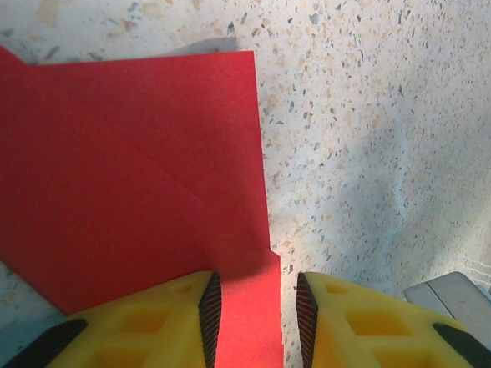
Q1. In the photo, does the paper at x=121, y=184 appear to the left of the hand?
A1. Yes.

